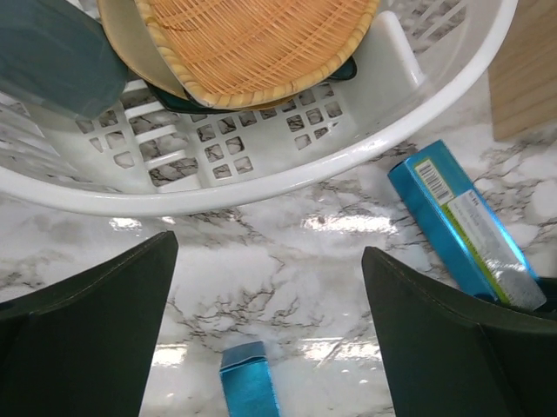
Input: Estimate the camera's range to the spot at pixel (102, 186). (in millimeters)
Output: About 317 millimeters.
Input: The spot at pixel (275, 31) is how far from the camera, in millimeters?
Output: About 283 millimeters.
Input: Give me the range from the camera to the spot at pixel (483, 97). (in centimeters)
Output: About 39.0 centimeters.
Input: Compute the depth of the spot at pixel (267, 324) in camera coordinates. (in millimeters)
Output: About 328 millimeters.
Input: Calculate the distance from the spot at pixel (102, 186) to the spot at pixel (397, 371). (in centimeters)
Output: About 30.1 centimeters.
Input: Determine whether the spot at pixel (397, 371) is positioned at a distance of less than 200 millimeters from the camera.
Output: Yep.
